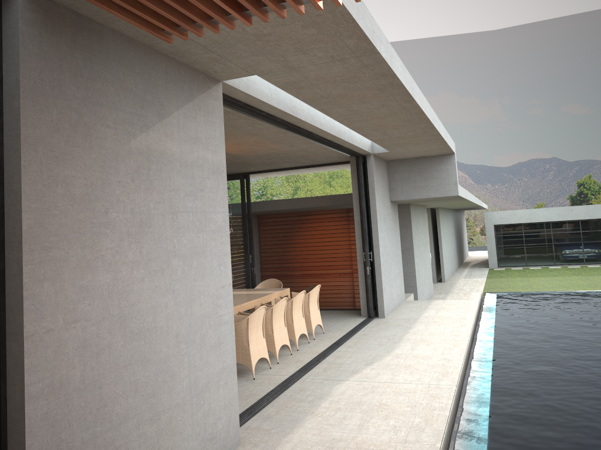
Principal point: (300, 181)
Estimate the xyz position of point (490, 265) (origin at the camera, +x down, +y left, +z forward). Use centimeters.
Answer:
(416, -936, 2556)

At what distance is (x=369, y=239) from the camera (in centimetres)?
1052

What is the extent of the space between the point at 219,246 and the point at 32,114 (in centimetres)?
209

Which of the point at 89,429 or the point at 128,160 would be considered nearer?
the point at 89,429

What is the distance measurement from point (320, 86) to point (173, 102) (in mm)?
1702

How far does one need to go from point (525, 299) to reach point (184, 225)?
9677mm

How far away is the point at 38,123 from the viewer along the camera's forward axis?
112 inches

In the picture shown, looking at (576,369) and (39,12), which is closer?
(39,12)

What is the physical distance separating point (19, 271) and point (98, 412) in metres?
1.01

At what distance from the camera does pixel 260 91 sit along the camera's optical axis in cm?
564

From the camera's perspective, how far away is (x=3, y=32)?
283 centimetres

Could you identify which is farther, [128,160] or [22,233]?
[128,160]

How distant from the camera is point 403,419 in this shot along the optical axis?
489cm

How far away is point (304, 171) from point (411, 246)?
12.2 ft

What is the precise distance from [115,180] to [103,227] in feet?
1.06

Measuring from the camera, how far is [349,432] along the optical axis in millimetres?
4657

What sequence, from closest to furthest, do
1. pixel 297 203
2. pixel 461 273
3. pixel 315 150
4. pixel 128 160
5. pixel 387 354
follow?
pixel 128 160 < pixel 387 354 < pixel 315 150 < pixel 297 203 < pixel 461 273

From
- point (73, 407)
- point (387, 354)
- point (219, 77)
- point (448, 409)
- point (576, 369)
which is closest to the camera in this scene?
point (73, 407)

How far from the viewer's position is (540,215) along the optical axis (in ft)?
81.7

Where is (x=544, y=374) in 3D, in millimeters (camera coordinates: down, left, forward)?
(2234, -2824, 6007)

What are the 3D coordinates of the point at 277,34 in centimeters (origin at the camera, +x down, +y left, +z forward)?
(-107, 17, 377)

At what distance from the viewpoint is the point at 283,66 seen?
452 centimetres

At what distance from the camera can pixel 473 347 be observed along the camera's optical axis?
747 cm
